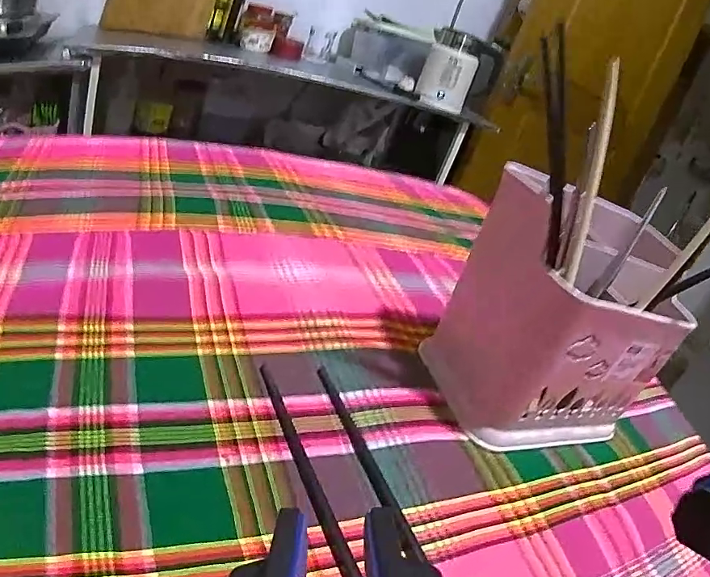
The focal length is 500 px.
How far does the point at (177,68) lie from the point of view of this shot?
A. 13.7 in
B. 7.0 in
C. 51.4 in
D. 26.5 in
C.
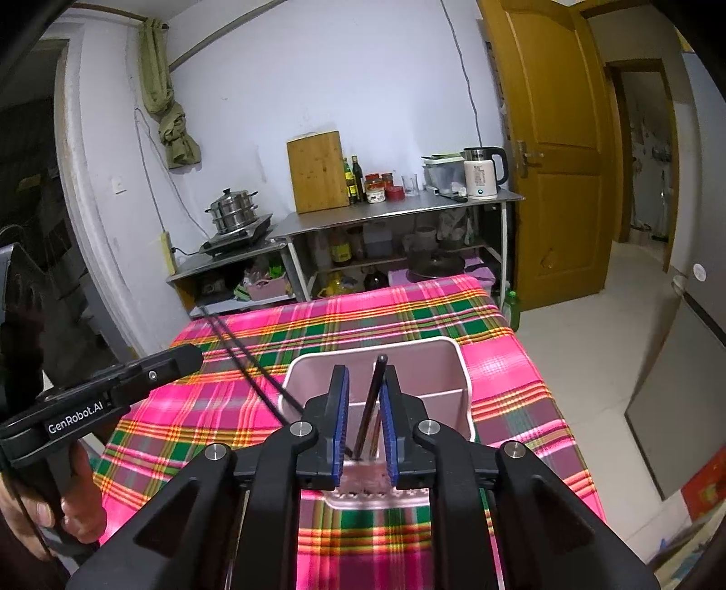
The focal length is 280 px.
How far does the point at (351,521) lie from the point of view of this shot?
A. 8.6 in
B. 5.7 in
A.
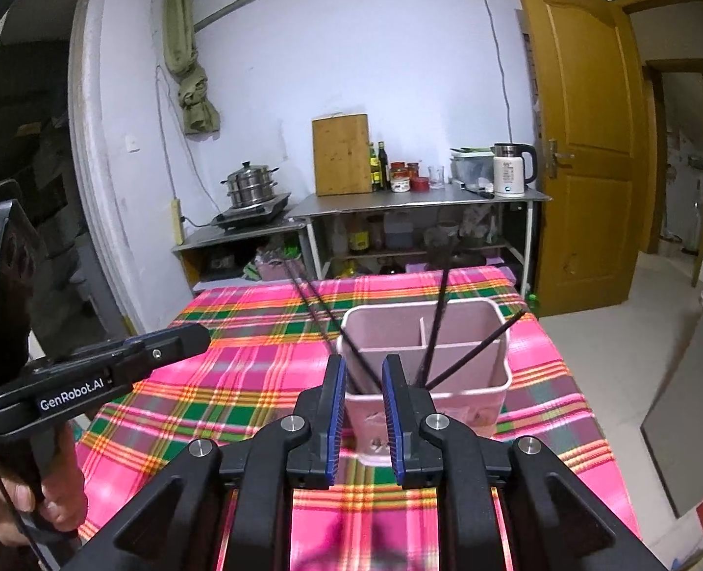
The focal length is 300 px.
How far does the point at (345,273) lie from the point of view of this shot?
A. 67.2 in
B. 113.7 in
A.
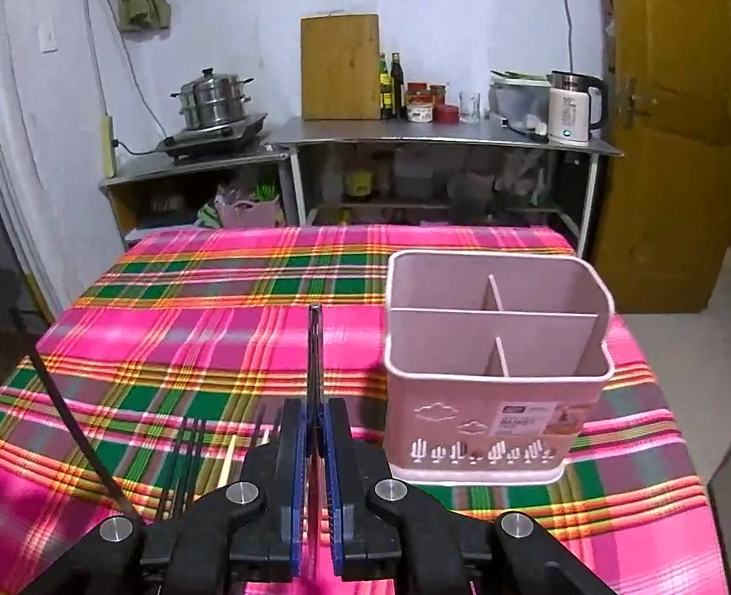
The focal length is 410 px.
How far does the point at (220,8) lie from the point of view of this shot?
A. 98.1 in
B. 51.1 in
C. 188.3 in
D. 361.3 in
B.
